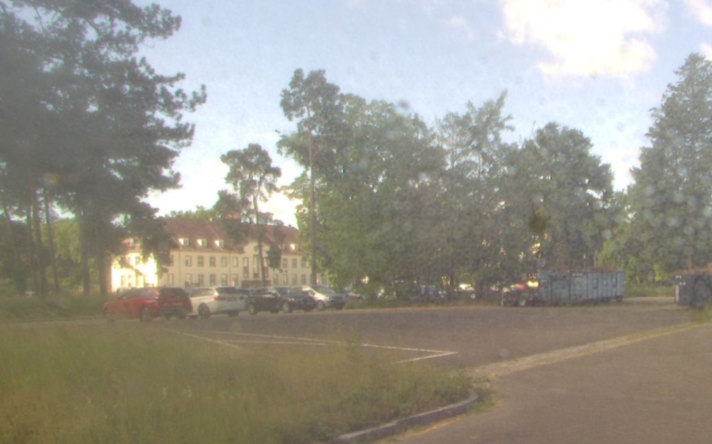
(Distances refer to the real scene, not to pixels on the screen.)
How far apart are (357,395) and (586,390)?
137 inches

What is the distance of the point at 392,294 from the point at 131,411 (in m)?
30.3

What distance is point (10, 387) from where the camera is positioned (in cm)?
828

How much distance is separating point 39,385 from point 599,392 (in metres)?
6.71

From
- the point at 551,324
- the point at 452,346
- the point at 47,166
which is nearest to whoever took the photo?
the point at 452,346

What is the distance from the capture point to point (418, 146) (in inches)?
1553

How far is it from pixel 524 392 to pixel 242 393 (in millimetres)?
3939

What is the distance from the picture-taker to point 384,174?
127 ft

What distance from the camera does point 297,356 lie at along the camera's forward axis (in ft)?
33.3

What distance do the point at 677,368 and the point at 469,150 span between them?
79.1ft

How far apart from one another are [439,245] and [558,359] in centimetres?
2110

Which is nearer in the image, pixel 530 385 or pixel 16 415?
pixel 16 415

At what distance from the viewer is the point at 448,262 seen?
36071 millimetres

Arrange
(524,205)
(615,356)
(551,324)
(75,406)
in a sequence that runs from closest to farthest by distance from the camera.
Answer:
(75,406) < (615,356) < (551,324) < (524,205)

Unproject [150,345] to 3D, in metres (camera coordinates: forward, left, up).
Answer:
(8.69, 2.38, -1.43)

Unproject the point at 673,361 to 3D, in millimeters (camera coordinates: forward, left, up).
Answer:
(11797, -5782, -2438)

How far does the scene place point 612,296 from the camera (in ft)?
119

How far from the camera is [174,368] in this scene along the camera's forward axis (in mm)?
8453

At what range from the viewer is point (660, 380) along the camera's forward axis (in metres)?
9.65

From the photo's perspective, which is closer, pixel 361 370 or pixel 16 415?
pixel 16 415

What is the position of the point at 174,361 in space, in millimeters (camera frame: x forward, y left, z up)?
(8422, 2053, -1557)

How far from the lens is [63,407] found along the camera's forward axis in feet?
23.5
